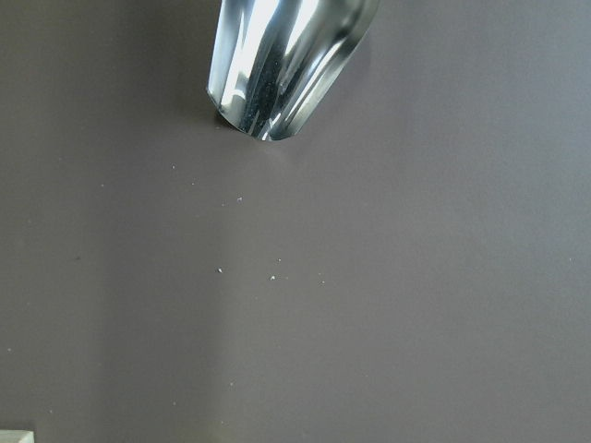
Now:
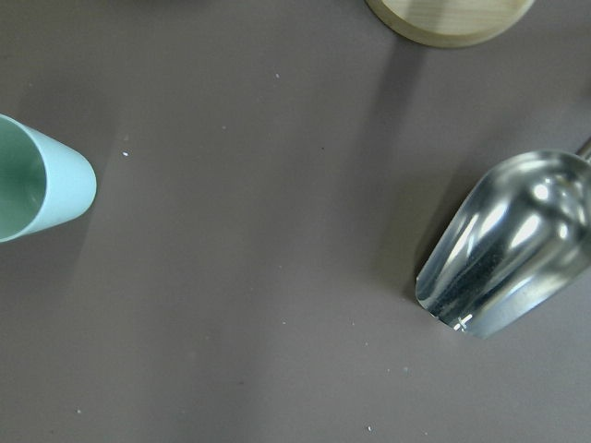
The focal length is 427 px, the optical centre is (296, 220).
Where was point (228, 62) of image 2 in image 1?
out of view
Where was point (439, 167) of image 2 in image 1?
out of view
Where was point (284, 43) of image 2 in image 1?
out of view
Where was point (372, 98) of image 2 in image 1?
out of view
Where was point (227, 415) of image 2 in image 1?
[74, 295]
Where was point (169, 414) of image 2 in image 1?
[17, 309]
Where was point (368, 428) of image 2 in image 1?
[219, 270]
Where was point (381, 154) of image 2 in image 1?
out of view
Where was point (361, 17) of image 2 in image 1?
out of view
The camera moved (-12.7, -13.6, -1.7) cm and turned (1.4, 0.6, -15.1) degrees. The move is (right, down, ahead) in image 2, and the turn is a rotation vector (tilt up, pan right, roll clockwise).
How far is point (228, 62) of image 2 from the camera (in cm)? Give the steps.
Match in image 1: out of view, so can't triangulate
Depth by eye ~ 32.8 cm
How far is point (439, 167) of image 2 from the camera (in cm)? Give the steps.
Match in image 1: out of view, so can't triangulate
Depth by eye ~ 33.1 cm
